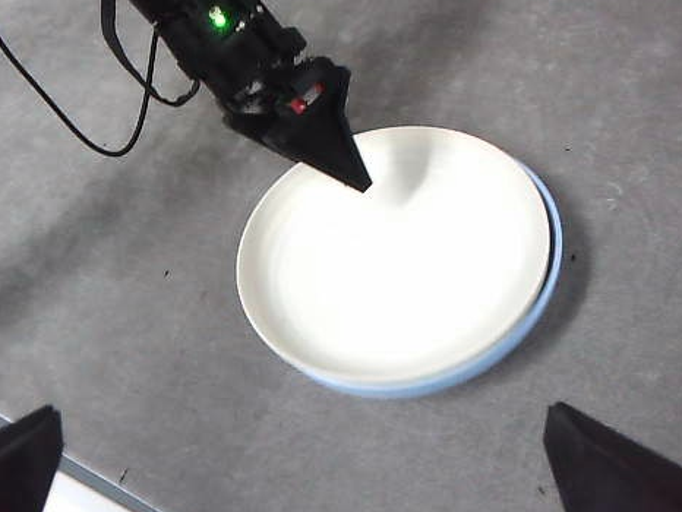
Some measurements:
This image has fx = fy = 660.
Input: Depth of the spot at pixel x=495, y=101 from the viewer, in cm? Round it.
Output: 51
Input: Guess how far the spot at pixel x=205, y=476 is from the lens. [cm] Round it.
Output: 42
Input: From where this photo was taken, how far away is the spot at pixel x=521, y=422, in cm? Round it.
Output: 39
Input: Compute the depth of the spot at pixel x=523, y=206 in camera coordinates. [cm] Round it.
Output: 43
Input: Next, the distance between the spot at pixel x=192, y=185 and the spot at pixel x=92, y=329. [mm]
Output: 144
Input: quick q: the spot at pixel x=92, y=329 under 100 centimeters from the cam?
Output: Yep
